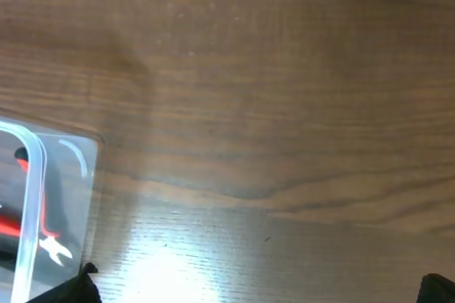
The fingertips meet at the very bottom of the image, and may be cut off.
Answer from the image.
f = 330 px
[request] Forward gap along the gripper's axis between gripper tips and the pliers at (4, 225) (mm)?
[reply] Looks like 182 millimetres.
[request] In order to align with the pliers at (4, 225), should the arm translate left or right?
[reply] I'm going with left.
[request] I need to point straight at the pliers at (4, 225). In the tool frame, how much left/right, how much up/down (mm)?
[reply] It's 229 millimetres left and 91 millimetres down.
